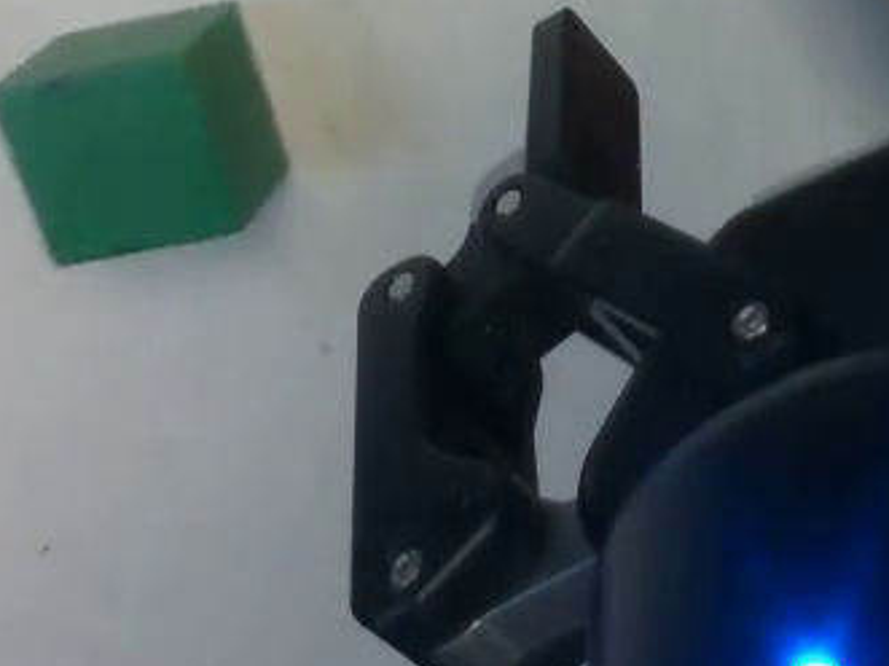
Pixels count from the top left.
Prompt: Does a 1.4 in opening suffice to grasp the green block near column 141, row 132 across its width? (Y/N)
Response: N

